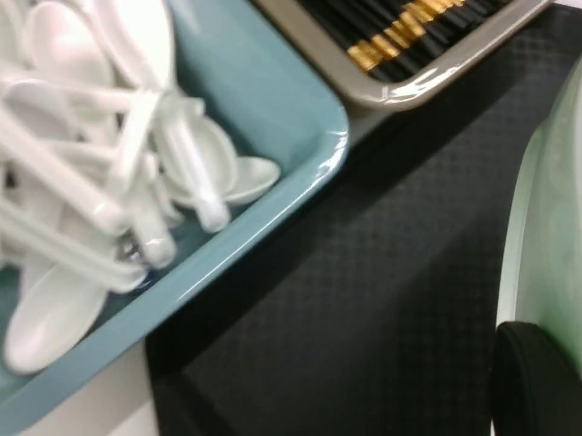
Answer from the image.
Q1. How much distance separates the camera from the point at 275,96 in centimeters? Round it.
A1. 29 centimetres

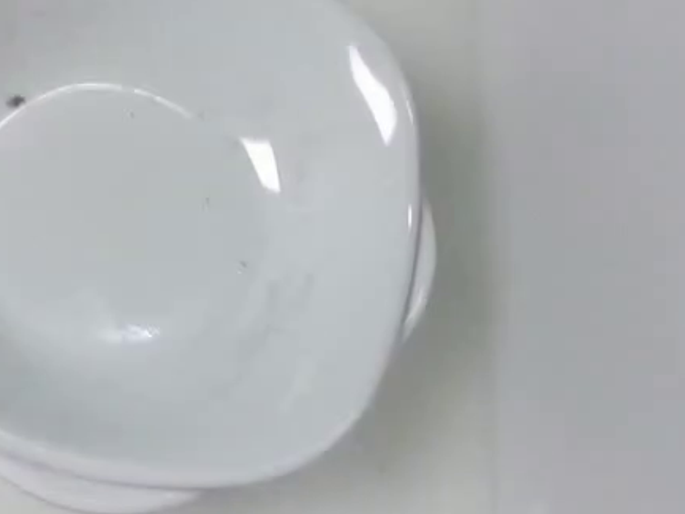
Q2. How much distance separates the camera from the point at 562,317 in centimeters? Round it.
A2. 34 centimetres

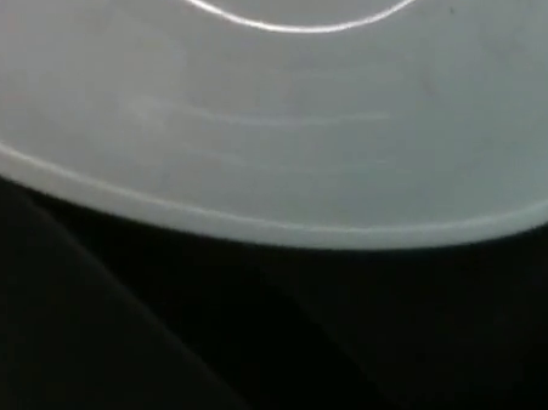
Q3. How much distance separates the camera from the point at 116,341 in centimeters? Round it.
A3. 15 centimetres

